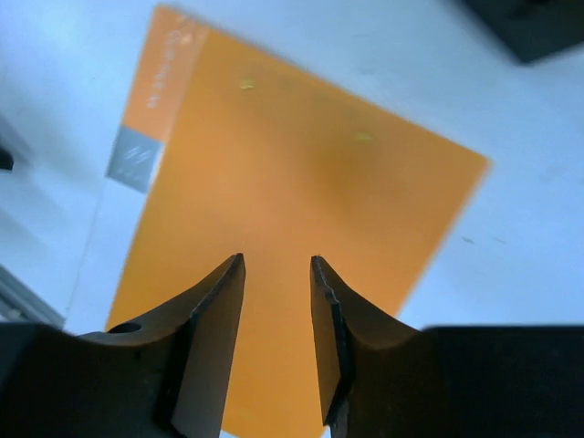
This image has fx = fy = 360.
the orange folder near <301, 182> L/R of the gripper = right
the orange folder near <301, 182> forward separation from the fingertips along the tool axis (cm) = 11
